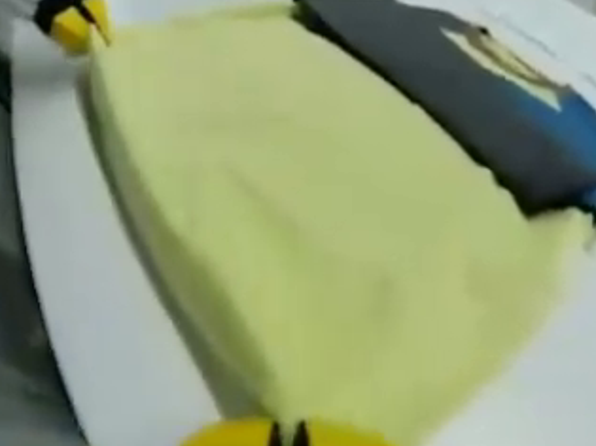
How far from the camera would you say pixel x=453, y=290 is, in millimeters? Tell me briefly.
Pixel x=453, y=290 appears at a camera distance of 159mm.
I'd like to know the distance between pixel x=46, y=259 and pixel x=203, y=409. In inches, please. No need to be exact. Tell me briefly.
The 3D distance between pixel x=46, y=259 and pixel x=203, y=409 comes to 4in.
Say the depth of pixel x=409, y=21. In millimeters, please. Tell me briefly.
Looking through the camera, pixel x=409, y=21 is about 365mm away.
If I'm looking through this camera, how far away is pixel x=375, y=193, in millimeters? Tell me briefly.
Relative to the camera, pixel x=375, y=193 sits at a depth of 194mm.
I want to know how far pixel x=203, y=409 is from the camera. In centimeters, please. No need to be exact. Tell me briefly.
From the viewpoint of this photo, pixel x=203, y=409 is 13cm away.
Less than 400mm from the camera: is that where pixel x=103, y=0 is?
Yes
